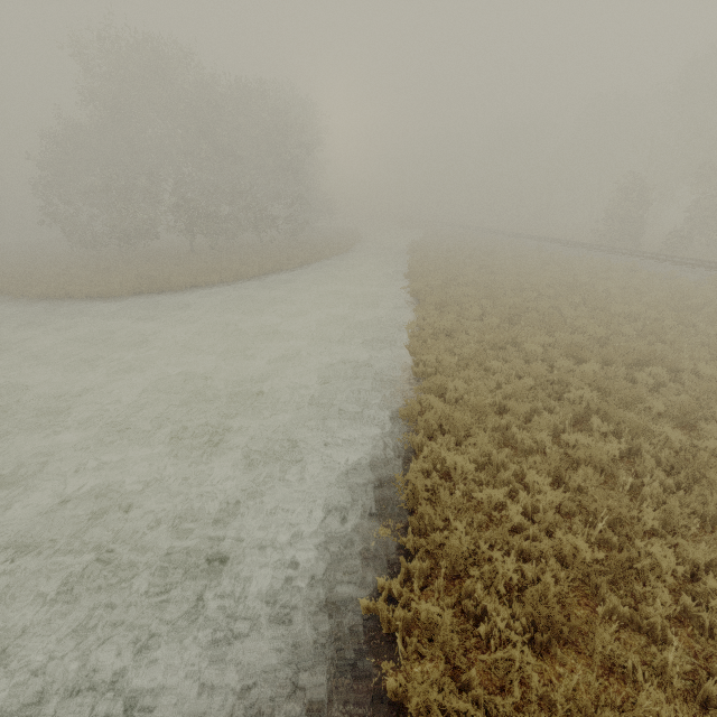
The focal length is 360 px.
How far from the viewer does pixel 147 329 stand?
51.6ft

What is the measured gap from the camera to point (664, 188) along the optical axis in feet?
109

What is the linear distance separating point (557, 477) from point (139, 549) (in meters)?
7.21

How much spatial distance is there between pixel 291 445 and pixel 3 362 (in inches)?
486

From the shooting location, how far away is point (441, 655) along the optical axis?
4.09 m

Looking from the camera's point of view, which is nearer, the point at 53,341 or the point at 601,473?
the point at 601,473

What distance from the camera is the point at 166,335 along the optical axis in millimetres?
15102

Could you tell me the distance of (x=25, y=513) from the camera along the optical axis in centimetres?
660

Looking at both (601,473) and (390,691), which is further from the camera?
(601,473)

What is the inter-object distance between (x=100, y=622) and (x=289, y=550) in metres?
2.57

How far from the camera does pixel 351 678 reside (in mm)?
3973

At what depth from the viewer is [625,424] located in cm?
711

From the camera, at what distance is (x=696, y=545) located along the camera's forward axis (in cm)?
498

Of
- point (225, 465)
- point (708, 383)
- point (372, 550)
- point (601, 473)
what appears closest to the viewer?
point (372, 550)

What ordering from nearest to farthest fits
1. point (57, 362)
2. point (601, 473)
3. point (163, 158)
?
1. point (601, 473)
2. point (57, 362)
3. point (163, 158)

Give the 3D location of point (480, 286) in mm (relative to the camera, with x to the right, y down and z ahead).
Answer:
(6124, -3641, 18062)

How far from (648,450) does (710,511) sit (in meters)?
1.47

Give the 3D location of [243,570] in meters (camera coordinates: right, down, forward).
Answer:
(-1.72, 3.17, 5.36)

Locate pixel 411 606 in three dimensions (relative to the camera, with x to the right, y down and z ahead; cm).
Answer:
(63, 292, 421)

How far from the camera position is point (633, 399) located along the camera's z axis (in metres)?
8.16

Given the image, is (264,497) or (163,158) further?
(163,158)
